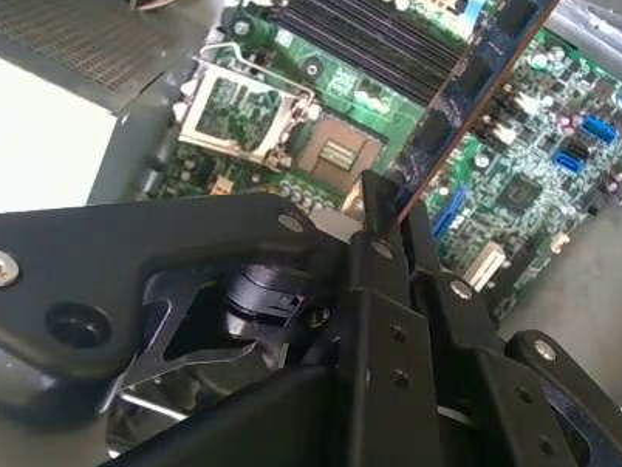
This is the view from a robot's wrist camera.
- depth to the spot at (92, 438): 0.071 metres
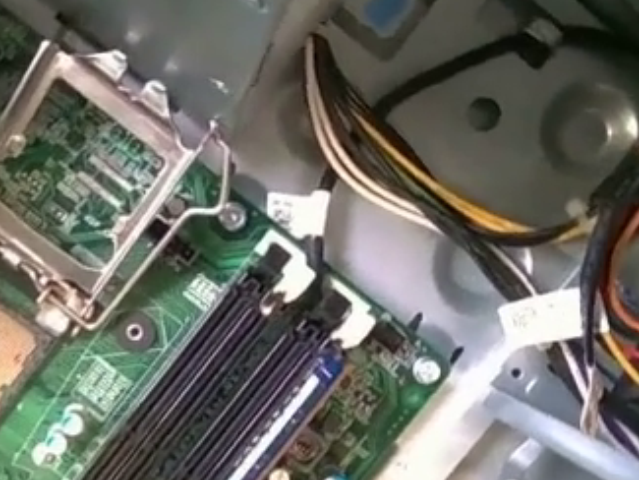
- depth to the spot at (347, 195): 0.235 metres
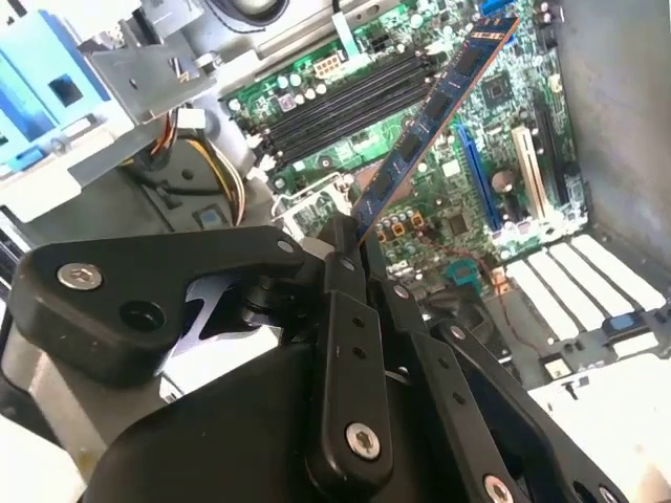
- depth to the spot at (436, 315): 0.333 metres
